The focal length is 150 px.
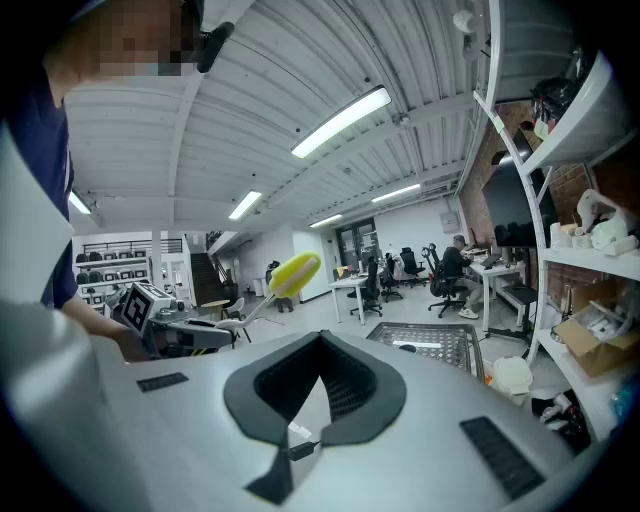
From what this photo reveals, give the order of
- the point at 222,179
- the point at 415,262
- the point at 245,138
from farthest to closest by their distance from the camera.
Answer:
the point at 415,262, the point at 222,179, the point at 245,138

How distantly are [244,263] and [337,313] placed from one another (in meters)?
5.057

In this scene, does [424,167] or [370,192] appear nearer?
[424,167]

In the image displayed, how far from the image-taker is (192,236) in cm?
670.4

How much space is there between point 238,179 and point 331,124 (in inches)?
72.65

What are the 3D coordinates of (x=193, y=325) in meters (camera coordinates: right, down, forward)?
(-0.202, 0.111, 0.182)

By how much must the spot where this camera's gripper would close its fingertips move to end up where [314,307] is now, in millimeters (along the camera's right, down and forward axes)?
(-182, 1306, 3688)

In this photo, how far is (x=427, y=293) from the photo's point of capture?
307.5 centimetres

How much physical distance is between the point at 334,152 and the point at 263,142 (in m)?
1.037

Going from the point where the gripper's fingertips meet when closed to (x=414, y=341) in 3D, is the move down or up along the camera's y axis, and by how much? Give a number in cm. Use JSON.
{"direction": "down", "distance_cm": 41.3}

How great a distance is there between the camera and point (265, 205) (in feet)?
10.461

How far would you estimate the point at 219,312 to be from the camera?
247.1 centimetres

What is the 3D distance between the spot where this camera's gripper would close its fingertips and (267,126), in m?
2.133

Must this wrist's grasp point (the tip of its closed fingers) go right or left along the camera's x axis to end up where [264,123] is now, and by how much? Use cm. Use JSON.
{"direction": "left", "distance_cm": 65.5}

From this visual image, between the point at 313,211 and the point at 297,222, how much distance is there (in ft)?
2.047

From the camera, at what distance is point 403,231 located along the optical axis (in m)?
4.655

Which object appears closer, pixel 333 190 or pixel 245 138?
pixel 245 138

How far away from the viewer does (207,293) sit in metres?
4.922

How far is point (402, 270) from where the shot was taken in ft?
10.521

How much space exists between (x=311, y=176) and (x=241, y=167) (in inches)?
44.50

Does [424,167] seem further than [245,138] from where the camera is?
Yes

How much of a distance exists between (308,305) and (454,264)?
3.536 meters

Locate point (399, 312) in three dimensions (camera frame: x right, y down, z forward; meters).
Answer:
(1.421, 1.043, 2.474)

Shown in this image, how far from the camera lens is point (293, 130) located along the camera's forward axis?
1549 millimetres

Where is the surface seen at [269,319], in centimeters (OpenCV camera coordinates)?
(-122.3, 150.0, 325.9)

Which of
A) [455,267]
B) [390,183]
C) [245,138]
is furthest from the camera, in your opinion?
[390,183]

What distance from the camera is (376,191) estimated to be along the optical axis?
11.639 ft
